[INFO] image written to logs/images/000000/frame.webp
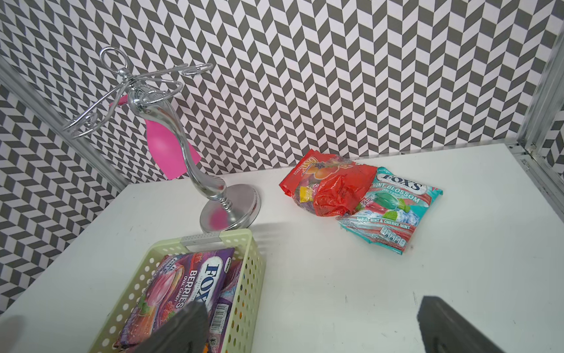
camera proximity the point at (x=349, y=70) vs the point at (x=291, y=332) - The point at (x=291, y=332)
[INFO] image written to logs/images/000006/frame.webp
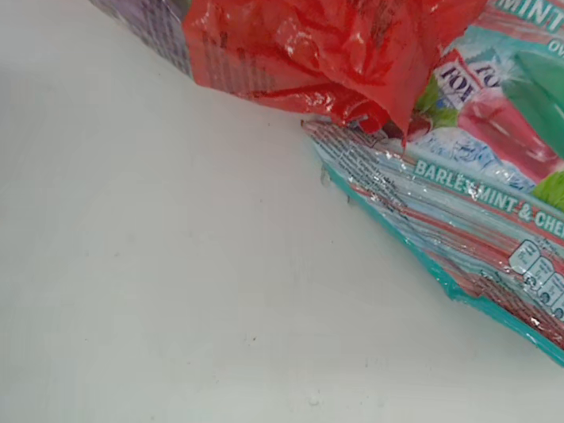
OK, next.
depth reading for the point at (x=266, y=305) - 20.6 cm
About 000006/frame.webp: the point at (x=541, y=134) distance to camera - 20.3 cm
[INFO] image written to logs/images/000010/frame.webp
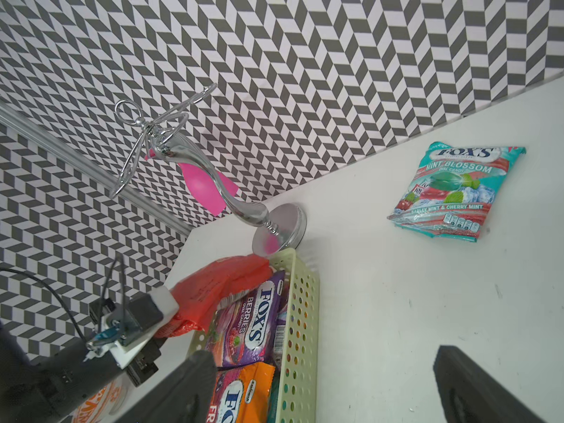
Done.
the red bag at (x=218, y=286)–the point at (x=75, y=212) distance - 65.7 cm
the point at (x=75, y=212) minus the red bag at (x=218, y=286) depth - 41.8 cm
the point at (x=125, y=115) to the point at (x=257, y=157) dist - 32.0 cm
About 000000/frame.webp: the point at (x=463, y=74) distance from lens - 38.7 cm
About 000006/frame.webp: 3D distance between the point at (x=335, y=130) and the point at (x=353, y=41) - 3.5 cm
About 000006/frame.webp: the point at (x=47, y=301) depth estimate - 20.3 cm
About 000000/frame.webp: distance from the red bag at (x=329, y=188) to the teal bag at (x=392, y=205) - 11.5 cm
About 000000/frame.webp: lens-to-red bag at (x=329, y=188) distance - 42.5 cm
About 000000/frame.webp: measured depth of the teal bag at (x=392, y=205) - 38.9 cm
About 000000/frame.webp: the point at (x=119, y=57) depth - 51.9 cm
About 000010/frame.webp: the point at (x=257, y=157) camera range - 60.4 cm
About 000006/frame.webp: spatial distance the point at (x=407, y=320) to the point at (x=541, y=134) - 9.0 cm
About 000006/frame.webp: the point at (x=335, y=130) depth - 20.3 cm
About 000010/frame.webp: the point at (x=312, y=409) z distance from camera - 27.9 cm
